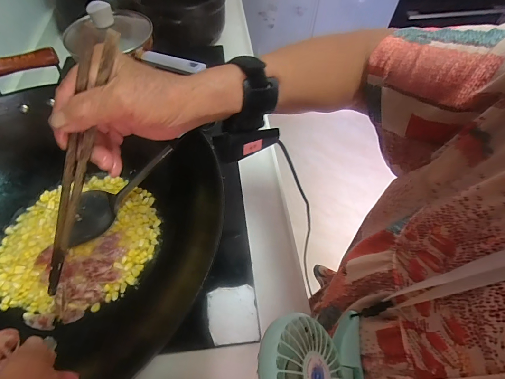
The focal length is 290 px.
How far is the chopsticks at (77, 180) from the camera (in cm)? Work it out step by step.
Edge pixels: (112, 31), (48, 293)
Physical size ≈ 22.2 cm
Size in the image = √((112 - 48)² + (293 - 31)²) = 270 px
Depth = focal length × physical size / size in the image = 290 × 22.2 / 270 = 23.8 cm
